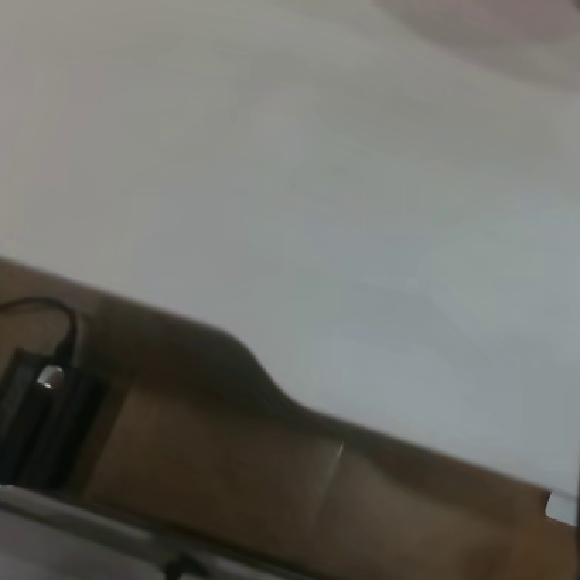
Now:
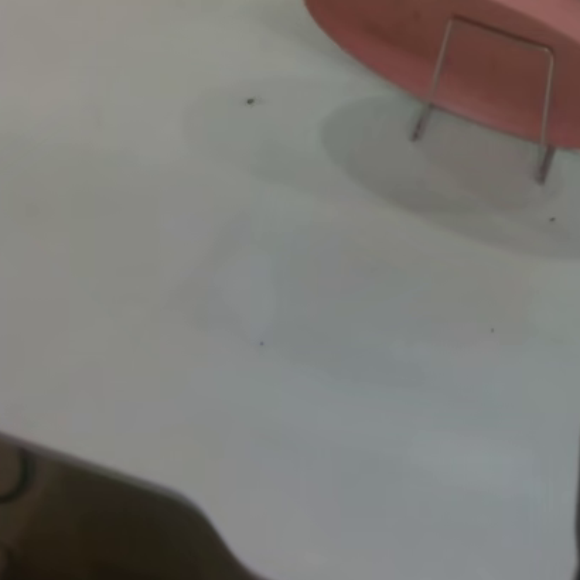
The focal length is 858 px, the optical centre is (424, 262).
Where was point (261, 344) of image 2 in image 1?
[291, 190]
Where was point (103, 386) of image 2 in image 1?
[145, 232]
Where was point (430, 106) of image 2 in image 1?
out of view
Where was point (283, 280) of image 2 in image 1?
[311, 123]
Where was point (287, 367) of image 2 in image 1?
[318, 213]
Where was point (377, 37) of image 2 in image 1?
out of view
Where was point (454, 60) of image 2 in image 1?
out of view
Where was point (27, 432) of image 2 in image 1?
[79, 275]
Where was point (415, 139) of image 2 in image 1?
out of view
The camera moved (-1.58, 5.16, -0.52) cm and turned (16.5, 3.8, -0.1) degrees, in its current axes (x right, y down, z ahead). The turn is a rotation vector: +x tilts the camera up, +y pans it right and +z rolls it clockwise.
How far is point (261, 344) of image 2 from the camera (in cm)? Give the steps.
Same point in image 1: (291, 190)
Lens distortion: small
Corrected for the turn = (291, 190) rotated by (-16.5, -3.8, 0.1) degrees = (229, 440)
Disparity in y = 440 − 344 = 96 px
Pixels from centre = 440 − 262 = 178 px
Depth = (focal length × move down − pixels from centre × move ahead) ÷ disparity = (858 × 5.16 − 178 × (-0.52)) ÷ 96 = (4427.28 − (-92.56)) ÷ 96 = 4519.84 ÷ 96 = 47.1 cm
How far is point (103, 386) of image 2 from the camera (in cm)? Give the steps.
Same point in image 1: (145, 232)
Lens distortion: small
Corrected for the turn = (145, 232) rotated by (-16.5, -3.8, 0.1) degrees = (70, 486)
Disparity in y = 486 − 386 = 100 px
Pixels from centre = 486 − 262 = 224 px
Depth = (focal length × move down − pixels from centre × move ahead) ÷ disparity = (858 × 5.16 − 224 × (-0.52)) ÷ 100 = (4427.28 − (-116.48)) ÷ 100 = 4543.76 ÷ 100 = 45.4 cm
